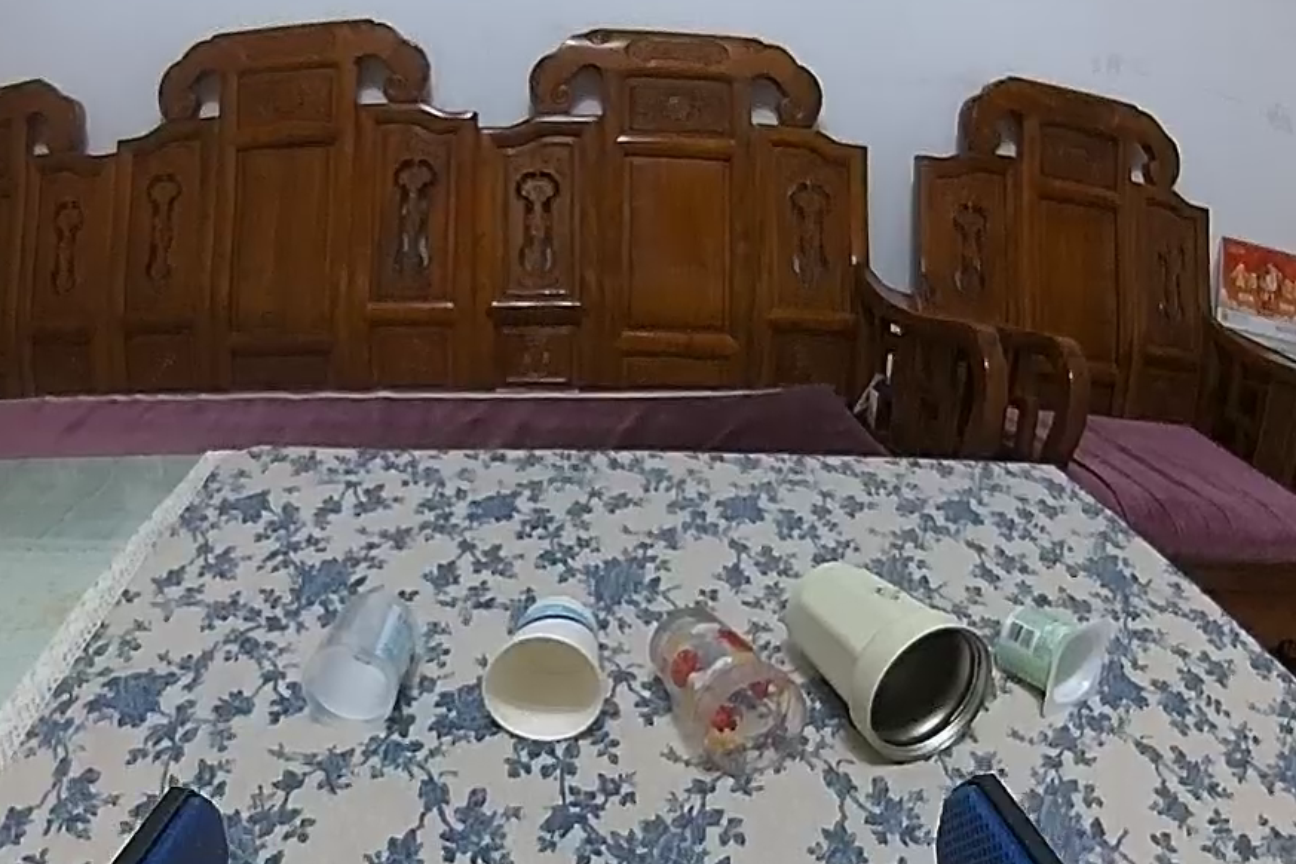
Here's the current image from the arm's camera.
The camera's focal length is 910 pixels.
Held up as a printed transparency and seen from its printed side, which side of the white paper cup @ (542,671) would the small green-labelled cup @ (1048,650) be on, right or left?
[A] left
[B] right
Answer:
[B] right
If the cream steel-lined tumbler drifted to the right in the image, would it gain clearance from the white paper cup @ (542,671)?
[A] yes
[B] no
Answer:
[A] yes
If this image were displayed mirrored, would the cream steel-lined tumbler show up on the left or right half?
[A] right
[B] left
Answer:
[B] left
